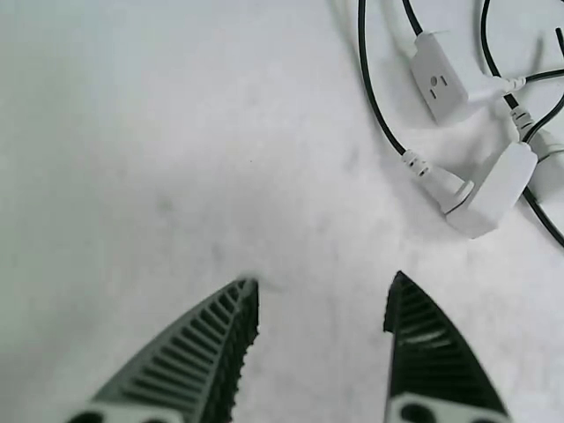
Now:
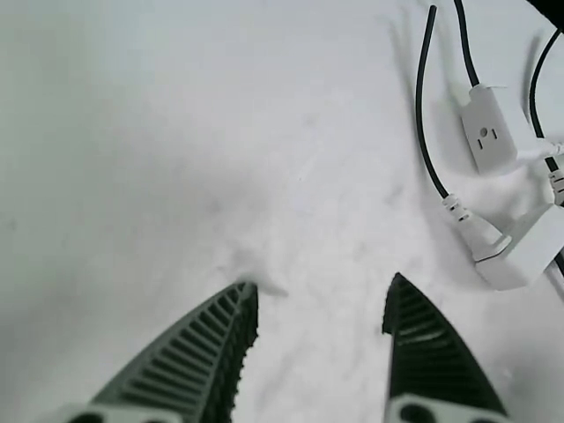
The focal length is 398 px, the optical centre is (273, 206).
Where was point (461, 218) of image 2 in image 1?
[421, 173]
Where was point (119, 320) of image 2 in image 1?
[89, 332]
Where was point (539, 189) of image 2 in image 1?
[503, 128]
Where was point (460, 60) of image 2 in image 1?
[402, 11]
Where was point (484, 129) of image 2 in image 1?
[433, 78]
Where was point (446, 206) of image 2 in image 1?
[405, 163]
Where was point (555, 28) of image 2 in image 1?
out of view
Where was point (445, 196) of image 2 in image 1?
[402, 152]
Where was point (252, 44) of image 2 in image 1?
[182, 34]
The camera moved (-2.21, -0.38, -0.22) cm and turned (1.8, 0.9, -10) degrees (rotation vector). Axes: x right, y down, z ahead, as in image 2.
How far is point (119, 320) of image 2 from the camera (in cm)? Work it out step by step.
In image 1: (89, 332)
Lens distortion: small
Corrected for the turn = (89, 332) rotated by (-1.8, -0.9, 10) degrees = (59, 312)
Shift in x = 59 - 119 = -60 px
Pixels from centre = 59 - 273 = -214 px
Depth = (focal length × move right - pixels from centre × move ahead) / shift = (398 × (-2.21) - (-214) × (-0.22)) / (-60) = (-879.58 - 47.08) / (-60) = -926.66 / (-60) = 15.4 cm
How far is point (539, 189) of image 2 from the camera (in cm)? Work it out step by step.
In image 1: (503, 128)
Lens distortion: small
Corrected for the turn = (503, 128) rotated by (-1.8, -0.9, 10) degrees = (503, 181)
Shift in x = 503 - 539 = -36 px
Pixels from centre = 503 - 273 = 230 px
Depth = (focal length × move right - pixels from centre × move ahead) / shift = (398 × (-2.21) - 230 × (-0.22)) / (-36) = (-879.58 - (-50.6)) / (-36) = -828.98 / (-36) = 23.0 cm
